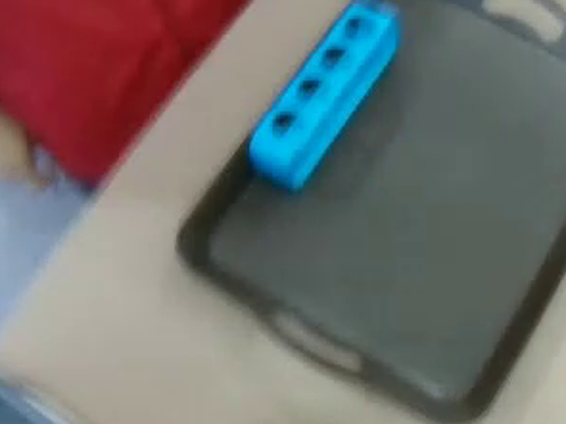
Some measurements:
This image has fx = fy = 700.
The actual distance between the dark tray at 476,229 and the blue four-hole rack at 327,93 is close to 6.6 inches.
From the look of it, the dark tray at 476,229 is 22.5 inches from the camera.
Pixel 248,196 appears at a camera distance of 23.5 inches.
A string stretched from pixel 156,330 to pixel 81,306 would measure 2.8 inches.
The distance from the camera to pixel 156,330 comes out to 22.3 inches.
Comparing how far pixel 56,119 and pixel 386,235 are from the camera, the farther is pixel 56,119.
In this image, pixel 474,14 is behind pixel 125,348 by roughly 3.5 inches.
